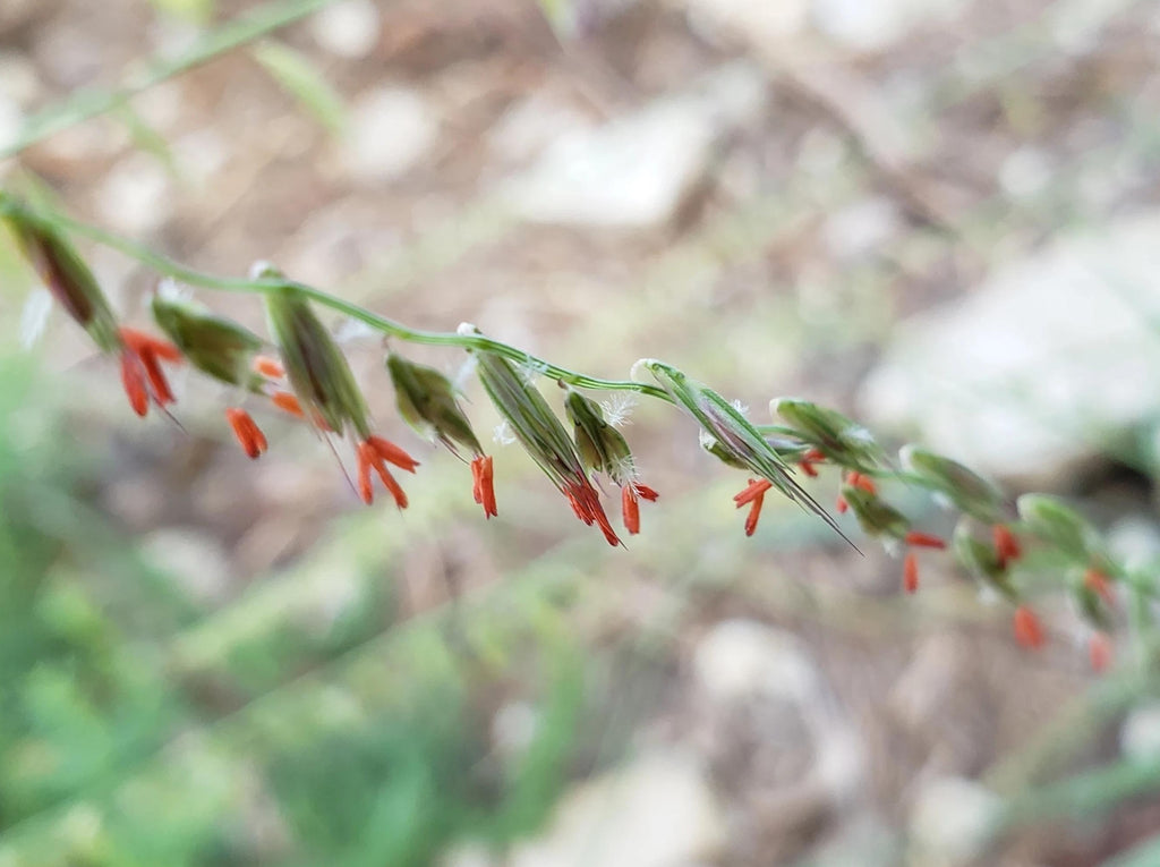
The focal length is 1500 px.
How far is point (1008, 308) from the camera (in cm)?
25.4
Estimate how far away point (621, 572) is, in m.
0.253
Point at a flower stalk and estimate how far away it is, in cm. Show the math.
Pixel: (577, 451)
Endpoints: (0, 215), (1153, 589)
Size in pixels = √((1153 − 0)² + (589 − 215)²) = 1212 px
Real size ≈ 7.5 cm
Distance from the camera = focal length × real size ÷ size in pixels = 1500 × 7.5 ÷ 1212 = 9.3 cm
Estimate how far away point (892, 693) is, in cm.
23.1
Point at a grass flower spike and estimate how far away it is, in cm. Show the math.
Pixel: (331, 389)
Endpoints: (261, 273), (402, 508)
Size in pixels = √((402 − 261)² + (508 − 273)²) = 274 px
Real size ≈ 1.7 cm
Distance from the camera = focal length × real size ÷ size in pixels = 1500 × 1.7 ÷ 274 = 9.3 cm
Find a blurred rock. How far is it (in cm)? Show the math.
Pixel: (638, 156)
Endpoints: (525, 218), (764, 90)
Size in pixels = √((764 − 525)² + (218 − 90)²) = 271 px
Real size ≈ 5.6 cm
Distance from the camera = focal length × real size ÷ size in pixels = 1500 × 5.6 ÷ 271 = 31.0 cm
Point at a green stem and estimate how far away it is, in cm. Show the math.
Pixel: (350, 311)
Endpoints: (53, 219), (671, 399)
Size in pixels = √((671 − 53)² + (399 − 219)²) = 644 px
Real size ≈ 3.7 cm
Distance from the camera = focal length × real size ÷ size in pixels = 1500 × 3.7 ÷ 644 = 8.6 cm
